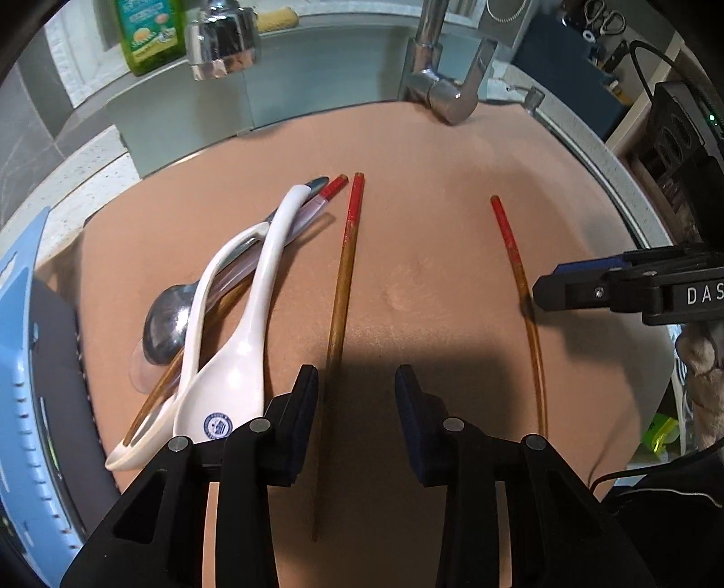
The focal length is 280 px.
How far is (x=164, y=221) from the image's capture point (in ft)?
0.541

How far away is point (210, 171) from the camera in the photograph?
182 millimetres

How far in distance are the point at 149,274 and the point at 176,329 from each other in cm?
5.9

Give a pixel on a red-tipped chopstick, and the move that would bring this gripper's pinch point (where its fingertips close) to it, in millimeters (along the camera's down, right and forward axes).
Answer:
[342, 289], offset (-41, -8, 21)

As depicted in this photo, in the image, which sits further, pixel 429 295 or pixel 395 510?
pixel 429 295

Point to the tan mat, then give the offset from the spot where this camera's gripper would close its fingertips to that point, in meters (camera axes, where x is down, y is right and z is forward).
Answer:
[430,149], offset (-0.161, 0.061, 0.073)

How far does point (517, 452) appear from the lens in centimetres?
6.3

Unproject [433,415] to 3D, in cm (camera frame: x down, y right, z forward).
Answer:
(3.7, 2.5, 8.3)

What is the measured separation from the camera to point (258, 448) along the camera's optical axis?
67 millimetres

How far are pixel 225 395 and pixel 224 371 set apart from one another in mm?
12

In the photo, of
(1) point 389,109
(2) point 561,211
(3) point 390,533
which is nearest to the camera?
(3) point 390,533

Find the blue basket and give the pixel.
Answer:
(17, 407)

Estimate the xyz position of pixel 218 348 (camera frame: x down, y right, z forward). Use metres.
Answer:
(0.026, -0.075, 0.135)

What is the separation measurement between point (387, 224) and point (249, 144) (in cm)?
13.8

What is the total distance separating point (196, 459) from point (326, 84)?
1.093 feet

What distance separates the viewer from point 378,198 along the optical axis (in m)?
0.177

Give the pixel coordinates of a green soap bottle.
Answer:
(145, 32)

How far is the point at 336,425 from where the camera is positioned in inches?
4.96

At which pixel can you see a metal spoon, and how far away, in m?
(165,319), 0.127 m

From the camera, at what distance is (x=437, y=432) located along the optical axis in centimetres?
7.4

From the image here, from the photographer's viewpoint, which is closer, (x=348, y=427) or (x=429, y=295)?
(x=348, y=427)

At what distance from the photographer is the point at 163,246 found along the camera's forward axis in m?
0.158

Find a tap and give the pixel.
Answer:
(444, 86)
